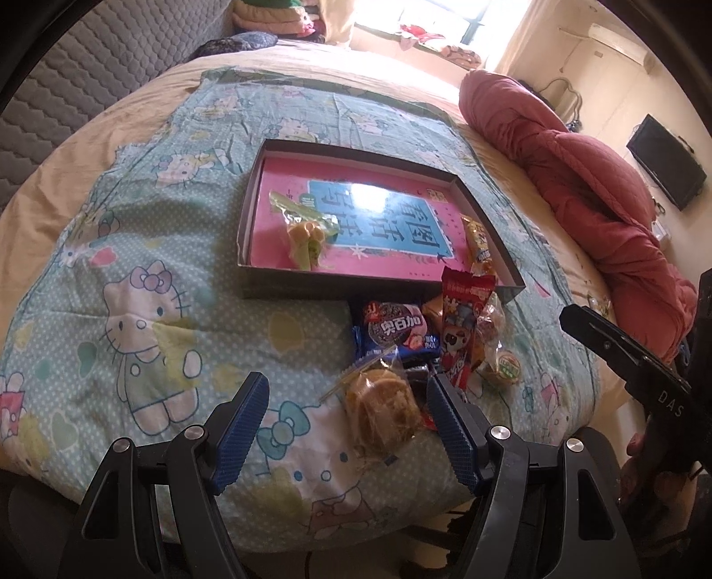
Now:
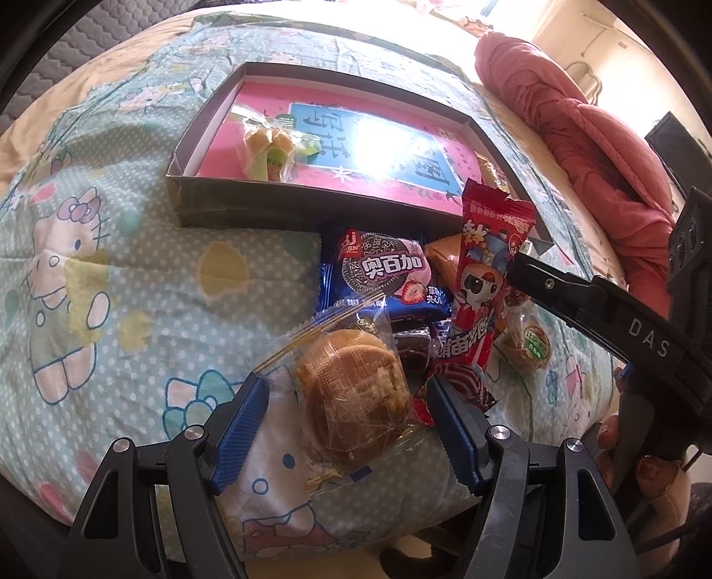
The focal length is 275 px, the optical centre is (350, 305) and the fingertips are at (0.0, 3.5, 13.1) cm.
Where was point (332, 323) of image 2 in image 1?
[366, 366]
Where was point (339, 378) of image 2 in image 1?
[375, 398]
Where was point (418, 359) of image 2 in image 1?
[421, 385]
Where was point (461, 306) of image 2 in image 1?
[444, 353]
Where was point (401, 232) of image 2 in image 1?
[405, 297]
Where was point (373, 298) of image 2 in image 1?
[390, 348]
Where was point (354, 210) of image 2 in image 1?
[372, 284]
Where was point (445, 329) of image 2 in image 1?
[438, 364]
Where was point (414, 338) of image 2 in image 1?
[418, 372]
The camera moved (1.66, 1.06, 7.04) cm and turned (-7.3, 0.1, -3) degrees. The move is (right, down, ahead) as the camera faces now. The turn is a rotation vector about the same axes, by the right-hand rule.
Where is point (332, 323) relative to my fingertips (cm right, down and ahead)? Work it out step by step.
Same point in image 1: (366, 366)
Lens distortion: small
With the camera's turn undone = (366, 366) rotated by (7.3, -0.1, 3) degrees = (363, 331)
Shift in x = 363 - 332 = 31 px
Pixels from centre = 363 - 350 = 13 px
Depth = (focal length × move right - pixels from centre × move ahead) / shift = (275 × 1.66 - 13 × 7.04) / 31 = (456.5 - 91.52) / 31 = 364.98 / 31 = 11.8 cm
Right of the camera = (x - centre x) × depth / focal length = (332 - 350) × 11.8 / 275 = -0.8 cm
Down from the camera = (y - centre y) × depth / focal length = (323 - 305) × 11.8 / 275 = 0.8 cm
From the fingertips = (right, down, depth) - fingertips = (-0.8, 0.8, 11.8) - (0.0, 3.5, 13.1) = (-0.8, -2.7, -1.3) cm
Between the fingers? no
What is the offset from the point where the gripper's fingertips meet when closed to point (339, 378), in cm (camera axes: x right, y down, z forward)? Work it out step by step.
Same point in image 1: (375, 398)
Lens distortion: small
With the camera's turn undone = (375, 398) rotated by (7.3, -0.1, 3) degrees = (370, 361)
Shift in x = 370 - 339 = 31 px
Pixels from centre = 370 - 350 = 20 px
Depth = (focal length × move right - pixels from centre × move ahead) / shift = (275 × 1.66 - 20 × 7.04) / 31 = (456.5 - 140.8) / 31 = 315.7 / 31 = 10.2 cm
Right of the camera = (x - centre x) × depth / focal length = (339 - 350) × 10.2 / 275 = -0.4 cm
Down from the camera = (y - centre y) × depth / focal length = (378 - 305) × 10.2 / 275 = 2.7 cm
From the fingertips = (right, down, depth) - fingertips = (-0.4, 2.7, 10.2) - (0.0, 3.5, 13.1) = (-0.4, -0.8, -2.9) cm
Between the fingers? maybe
